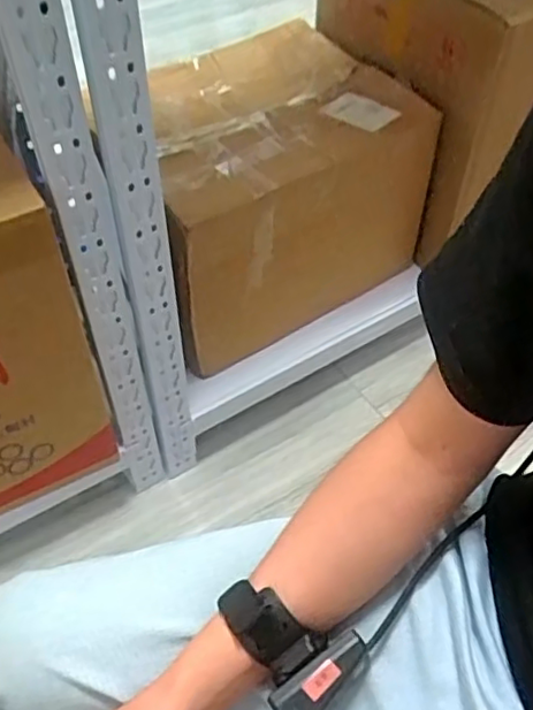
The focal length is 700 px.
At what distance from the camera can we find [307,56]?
1.167 m

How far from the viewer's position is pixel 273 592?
438 millimetres

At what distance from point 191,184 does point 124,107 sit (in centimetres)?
25.9

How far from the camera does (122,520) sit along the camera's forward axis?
3.876 ft

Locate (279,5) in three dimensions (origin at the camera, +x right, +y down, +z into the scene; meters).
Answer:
(0.042, -1.036, 2.171)

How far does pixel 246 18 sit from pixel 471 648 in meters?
2.103

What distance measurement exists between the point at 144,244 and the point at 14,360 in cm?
19.7

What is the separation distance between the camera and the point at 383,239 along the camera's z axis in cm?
121.4

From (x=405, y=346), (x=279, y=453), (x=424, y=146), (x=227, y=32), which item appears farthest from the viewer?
(x=227, y=32)

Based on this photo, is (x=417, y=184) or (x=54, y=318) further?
(x=417, y=184)

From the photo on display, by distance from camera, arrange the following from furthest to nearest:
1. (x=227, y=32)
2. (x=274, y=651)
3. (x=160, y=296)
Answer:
(x=227, y=32) > (x=160, y=296) > (x=274, y=651)

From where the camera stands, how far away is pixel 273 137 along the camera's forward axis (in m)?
1.020

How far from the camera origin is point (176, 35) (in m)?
2.004

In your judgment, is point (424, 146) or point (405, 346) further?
point (405, 346)

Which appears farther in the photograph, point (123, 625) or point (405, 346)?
point (405, 346)

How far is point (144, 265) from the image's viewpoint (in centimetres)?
83.1

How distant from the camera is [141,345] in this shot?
931 millimetres

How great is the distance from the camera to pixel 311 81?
3.797 feet

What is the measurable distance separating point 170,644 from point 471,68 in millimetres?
879

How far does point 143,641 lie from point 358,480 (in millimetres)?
180

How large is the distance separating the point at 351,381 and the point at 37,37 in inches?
32.97

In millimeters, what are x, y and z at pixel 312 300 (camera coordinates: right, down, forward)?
(80, -92, 1219)

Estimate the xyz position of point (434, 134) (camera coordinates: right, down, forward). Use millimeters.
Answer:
(256, -334, 1077)
